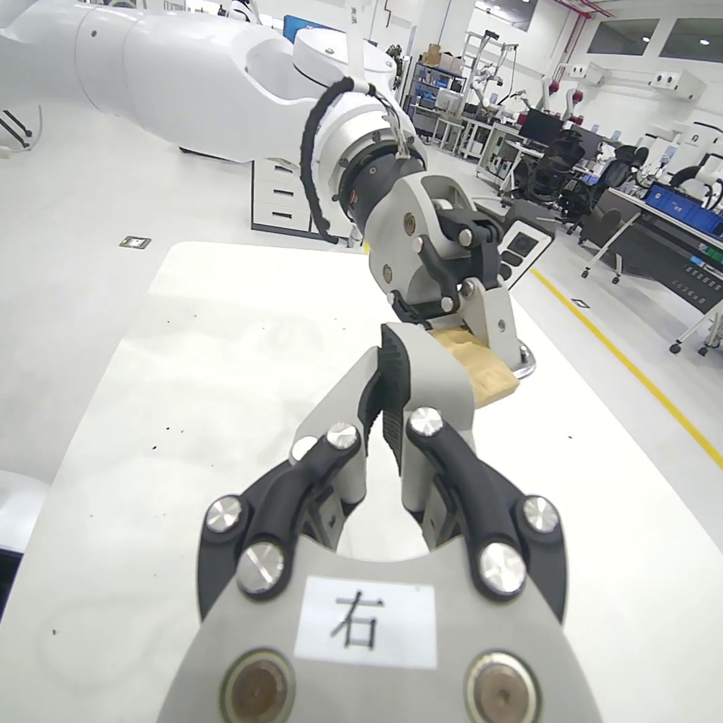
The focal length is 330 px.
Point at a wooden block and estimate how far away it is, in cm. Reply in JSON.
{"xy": [483, 376], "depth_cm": 14.5}
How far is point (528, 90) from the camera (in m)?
5.08
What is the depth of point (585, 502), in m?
0.32
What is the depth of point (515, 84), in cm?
510.6
